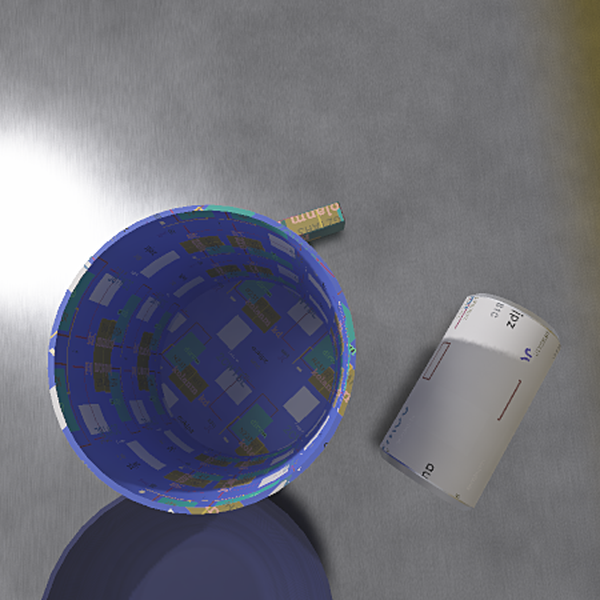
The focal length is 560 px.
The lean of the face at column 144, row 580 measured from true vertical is 89°.
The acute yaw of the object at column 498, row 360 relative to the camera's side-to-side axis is 57°.
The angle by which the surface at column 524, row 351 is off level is 12°.
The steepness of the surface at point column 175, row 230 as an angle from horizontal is 90°.
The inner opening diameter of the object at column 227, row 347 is 12.0 centimetres.
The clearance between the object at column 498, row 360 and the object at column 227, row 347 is 3.9 centimetres.
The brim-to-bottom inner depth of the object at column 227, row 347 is 16.0 centimetres.
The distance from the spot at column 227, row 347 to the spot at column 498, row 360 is 17.8 centimetres.
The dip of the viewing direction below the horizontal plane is 81°.
